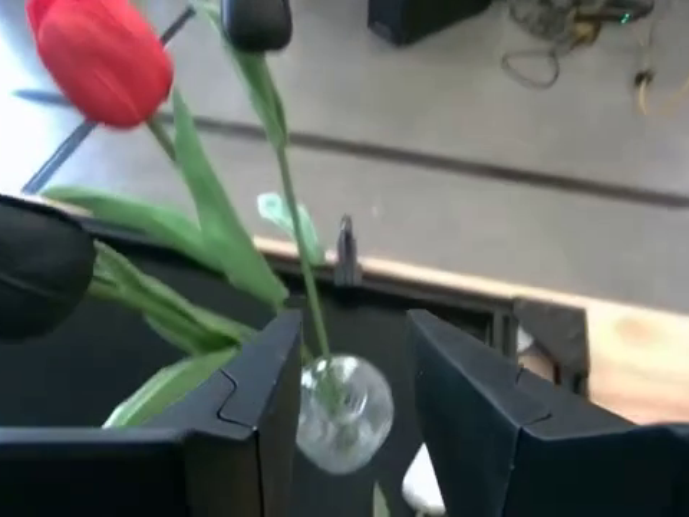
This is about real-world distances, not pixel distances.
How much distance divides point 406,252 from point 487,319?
1.083 m

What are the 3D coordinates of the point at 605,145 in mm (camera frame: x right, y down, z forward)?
(955, -414, 1749)

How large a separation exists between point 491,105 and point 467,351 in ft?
6.609

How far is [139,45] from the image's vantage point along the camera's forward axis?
117 mm

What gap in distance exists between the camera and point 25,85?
2.132 m

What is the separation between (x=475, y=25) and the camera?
2.263 m

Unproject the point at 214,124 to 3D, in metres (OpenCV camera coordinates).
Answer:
(-0.540, -0.558, 1.907)

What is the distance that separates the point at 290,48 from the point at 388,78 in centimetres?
53.1

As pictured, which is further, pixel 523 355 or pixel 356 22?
pixel 356 22

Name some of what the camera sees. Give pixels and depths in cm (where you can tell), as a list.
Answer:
- clear vase (345, 410)
- red tulip (99, 65): 11.5 cm

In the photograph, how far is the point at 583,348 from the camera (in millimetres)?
391

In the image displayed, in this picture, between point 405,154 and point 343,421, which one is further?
point 405,154

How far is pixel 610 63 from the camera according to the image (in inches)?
80.39

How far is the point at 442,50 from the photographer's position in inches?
84.51

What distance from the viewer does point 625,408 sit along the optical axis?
37.0 centimetres

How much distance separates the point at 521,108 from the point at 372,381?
184.7cm

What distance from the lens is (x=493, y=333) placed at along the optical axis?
407 mm

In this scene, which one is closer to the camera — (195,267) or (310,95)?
(195,267)
